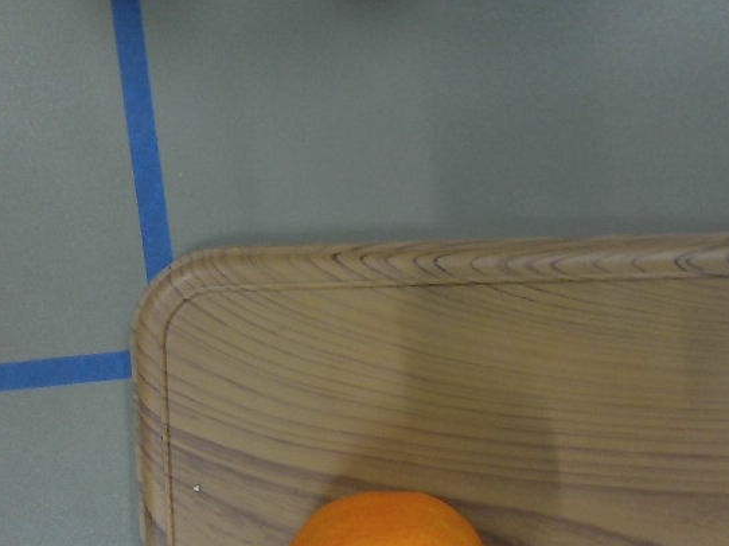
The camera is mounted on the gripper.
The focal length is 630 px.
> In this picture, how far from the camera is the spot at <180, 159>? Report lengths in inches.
The depth is 8.9 in.
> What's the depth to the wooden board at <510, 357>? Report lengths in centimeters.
That's 21.3 cm.
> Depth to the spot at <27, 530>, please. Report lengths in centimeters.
Close to 22.8 cm.
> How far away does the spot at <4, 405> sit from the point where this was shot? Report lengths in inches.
That's 9.0 in.
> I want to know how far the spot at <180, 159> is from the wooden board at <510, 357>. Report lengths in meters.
It's about 0.135 m.
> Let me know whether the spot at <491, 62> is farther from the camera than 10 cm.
Yep.
